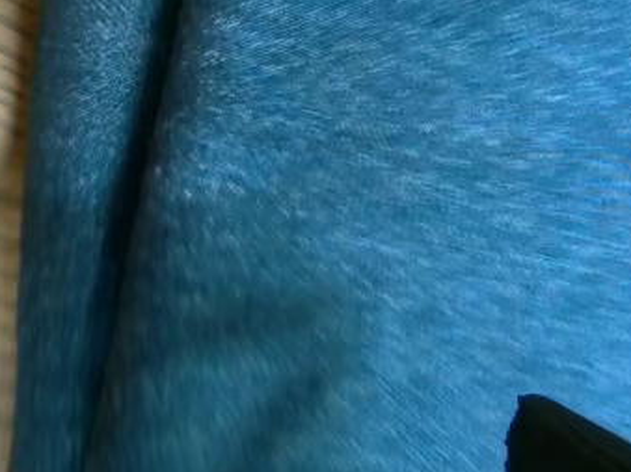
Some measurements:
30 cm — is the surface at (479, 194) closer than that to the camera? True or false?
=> true
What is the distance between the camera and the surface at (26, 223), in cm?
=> 11.1
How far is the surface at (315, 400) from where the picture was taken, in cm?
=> 12.0
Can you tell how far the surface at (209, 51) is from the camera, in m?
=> 0.099
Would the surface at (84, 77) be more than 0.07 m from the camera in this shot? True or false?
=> true
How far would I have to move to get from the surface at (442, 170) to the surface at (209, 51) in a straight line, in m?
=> 0.054
